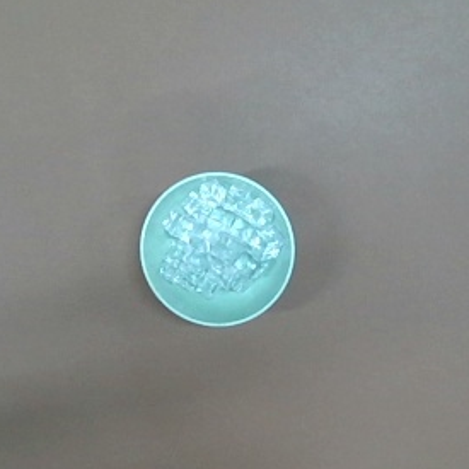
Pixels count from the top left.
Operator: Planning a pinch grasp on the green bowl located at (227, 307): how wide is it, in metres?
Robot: Probably around 0.136 metres.
